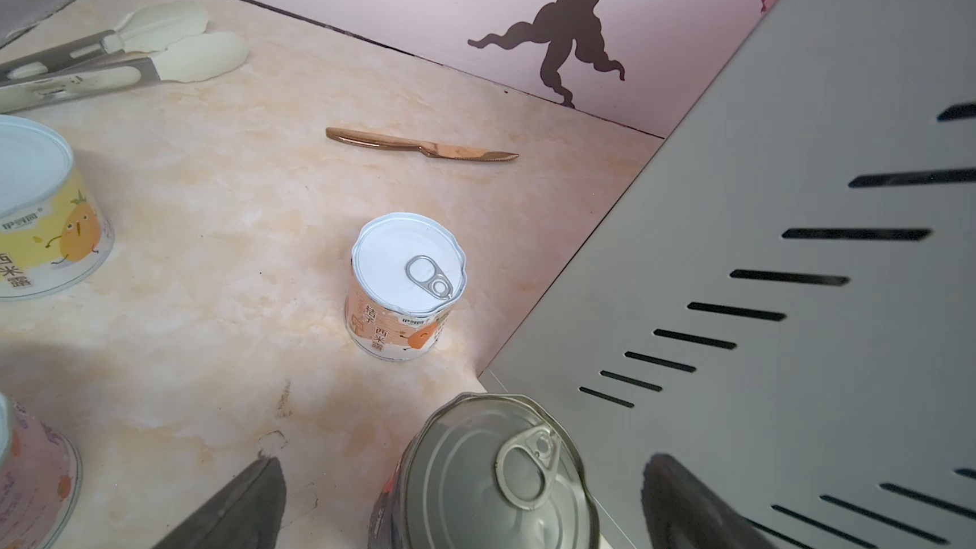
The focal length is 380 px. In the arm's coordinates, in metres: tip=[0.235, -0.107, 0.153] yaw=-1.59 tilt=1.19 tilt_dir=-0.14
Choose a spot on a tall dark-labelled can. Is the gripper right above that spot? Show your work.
Tall dark-labelled can: pixel (499, 517)
Where the gripper would land: (419, 516)
Error right in the picture ≈ 0.027 m
Error up in the picture ≈ 0.001 m
Picture right, in the arm's axes = (cos(yaw), sin(yaw)) = (cos(-1.59), sin(-1.59)) = (-0.019, -1.000)
Picture up, in the arm's axes = (-sin(yaw), cos(yaw)) = (1.000, -0.019)
Move = error right · picture right + error up · picture up = 0.027 · (-0.019, -1.000) + 0.001 · (1.000, -0.019) = (0.000, -0.027) m
New position = tip + move = (0.235, -0.107) + (0.000, -0.027) = (0.235, -0.134) m
Distance to move = √(0.000² + (-0.027)²) = 0.027 m
Lined up (within 0.02 m)? 0.027 ≥ 0.02, so no
